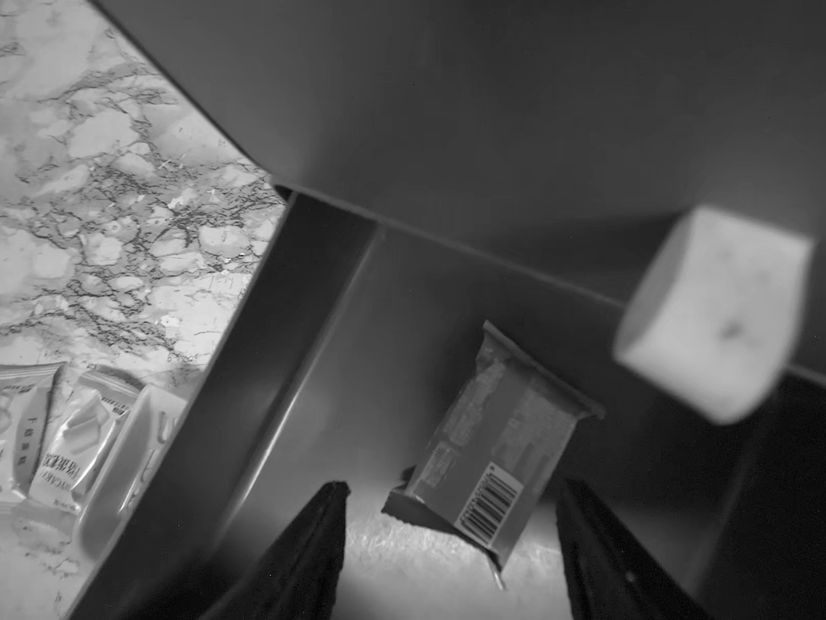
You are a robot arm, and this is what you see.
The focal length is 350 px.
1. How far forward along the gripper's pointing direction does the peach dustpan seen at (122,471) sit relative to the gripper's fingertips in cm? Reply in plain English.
Around 8.5 centimetres to go.
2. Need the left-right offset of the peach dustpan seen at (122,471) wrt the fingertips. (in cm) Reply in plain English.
Looks like 20.1 centimetres left.
